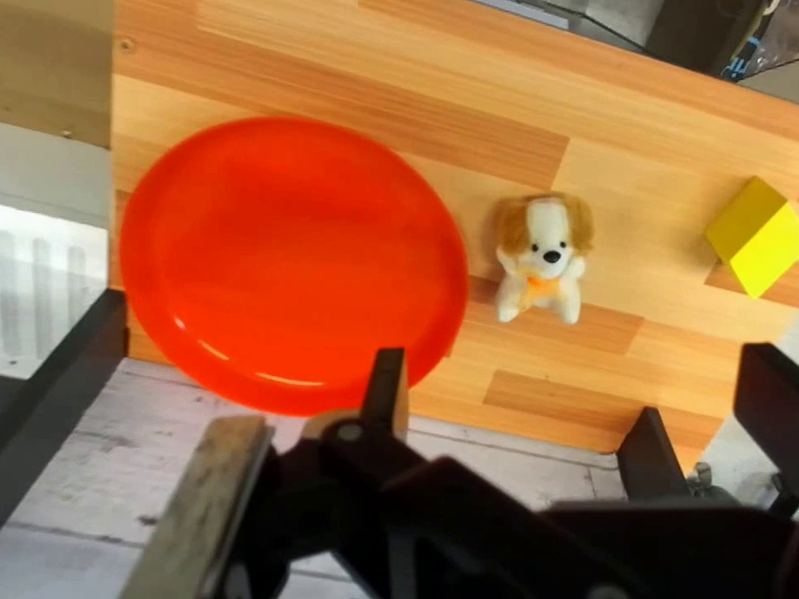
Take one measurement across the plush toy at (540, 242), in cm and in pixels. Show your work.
Actual size ~ 6.3 cm
Edges: (539, 307), (542, 194)
Size in pixels = sqrt((542 - 539)**2 + (307 - 194)**2) = 113 px
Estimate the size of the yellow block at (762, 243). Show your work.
Actual size ~ 4.7 cm
Edges: (726, 205), (788, 270)
Size in pixels = sqrt((788 - 726)**2 + (270 - 205)**2) = 90 px
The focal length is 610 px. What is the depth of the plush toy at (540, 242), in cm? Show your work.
Depth = focal length * actual size / size in pixels = 610 * 6.3 / 113 = 34.0 cm
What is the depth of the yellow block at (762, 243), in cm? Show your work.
Depth = focal length * actual size / size in pixels = 610 * 4.7 / 90 = 31.9 cm
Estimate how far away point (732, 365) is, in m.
0.38
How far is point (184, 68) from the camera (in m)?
0.29
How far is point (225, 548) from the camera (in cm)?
8.4
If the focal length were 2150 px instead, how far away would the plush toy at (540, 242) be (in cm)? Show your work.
Depth = focal length * actual size / size in pixels = 2150 * 6.3 / 113 = 119.9 cm
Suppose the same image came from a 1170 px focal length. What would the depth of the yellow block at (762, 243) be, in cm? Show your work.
Depth = focal length * actual size / size in pixels = 1170 * 4.7 / 90 = 61.1 cm
